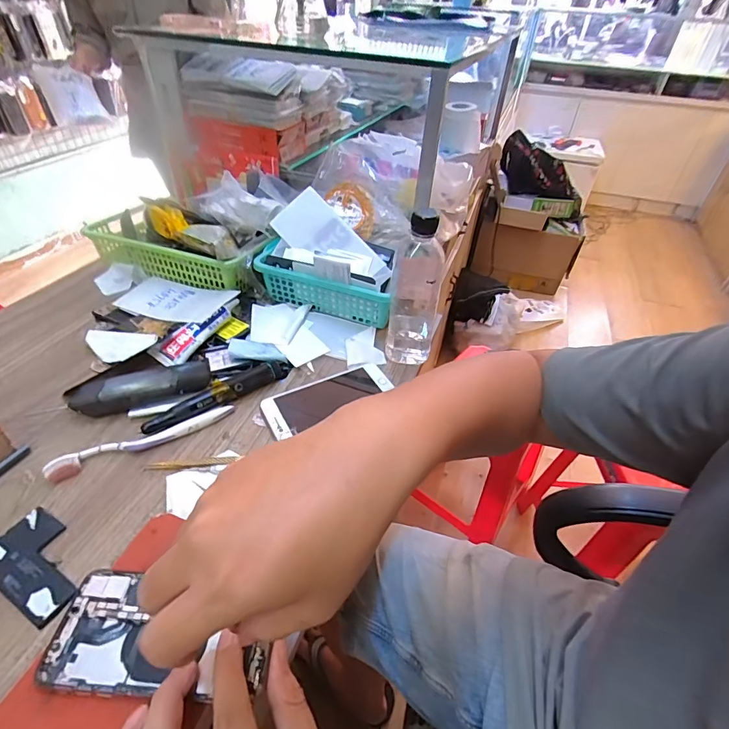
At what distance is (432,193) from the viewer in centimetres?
73.3

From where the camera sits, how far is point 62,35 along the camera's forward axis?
1.80 m

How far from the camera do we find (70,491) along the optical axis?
39.2 cm

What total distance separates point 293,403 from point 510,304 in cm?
131.0

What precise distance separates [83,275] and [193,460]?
437 millimetres

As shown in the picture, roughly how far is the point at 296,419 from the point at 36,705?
28.0 cm

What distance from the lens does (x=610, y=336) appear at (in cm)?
187.0

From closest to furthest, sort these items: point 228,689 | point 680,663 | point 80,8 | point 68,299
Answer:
point 228,689 → point 680,663 → point 68,299 → point 80,8

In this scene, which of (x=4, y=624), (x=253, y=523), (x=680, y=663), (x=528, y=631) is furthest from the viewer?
(x=528, y=631)

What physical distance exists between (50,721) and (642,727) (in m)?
0.38

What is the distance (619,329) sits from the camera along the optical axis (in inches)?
74.43

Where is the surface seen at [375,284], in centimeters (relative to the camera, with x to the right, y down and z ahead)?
(1.4, -10.5, 54.2)

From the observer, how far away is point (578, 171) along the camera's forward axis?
2.40m

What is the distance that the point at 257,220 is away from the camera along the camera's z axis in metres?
0.62

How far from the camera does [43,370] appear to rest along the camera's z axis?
19.97 inches

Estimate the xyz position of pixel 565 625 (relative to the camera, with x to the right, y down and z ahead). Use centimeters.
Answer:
(20.9, 27.0, 42.7)

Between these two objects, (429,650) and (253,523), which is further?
(429,650)

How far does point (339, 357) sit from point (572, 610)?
38.6 centimetres

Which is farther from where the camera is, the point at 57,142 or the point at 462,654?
the point at 57,142

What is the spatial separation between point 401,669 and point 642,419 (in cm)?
39.7

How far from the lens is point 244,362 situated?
20.32 inches

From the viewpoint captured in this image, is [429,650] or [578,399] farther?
[429,650]

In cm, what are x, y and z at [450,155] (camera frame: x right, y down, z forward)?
(22.3, -54.2, 106.8)
